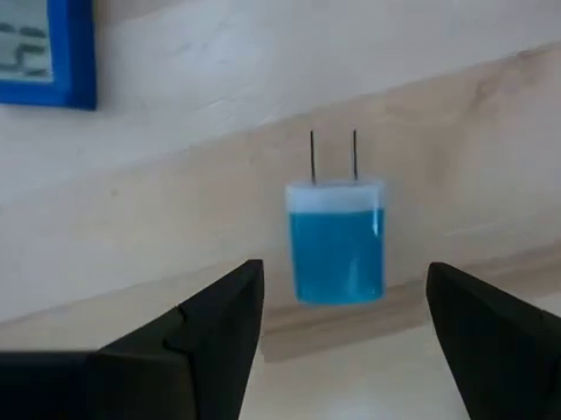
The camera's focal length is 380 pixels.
Input: which of the spot at pixel x=230, y=333 and the spot at pixel x=196, y=49 does the camera see from farther away
Output: The spot at pixel x=196, y=49.
Input: which of the spot at pixel x=214, y=392 and the spot at pixel x=111, y=194 does the camera see from farther away
Output: The spot at pixel x=111, y=194.
Input: Can you tell how far the spot at pixel x=465, y=25 is from the camera?
Output: About 11.9 centimetres.
Input: What's the depth to the spot at pixel x=306, y=182?
Output: About 13.4 centimetres.
Input: what is distance of the spot at pixel x=360, y=18 to the camera
Output: About 12.2 centimetres.
Input: Estimate the true distance between the spot at pixel x=230, y=333 and the spot at pixel x=196, y=49.
Output: About 9.5 centimetres.
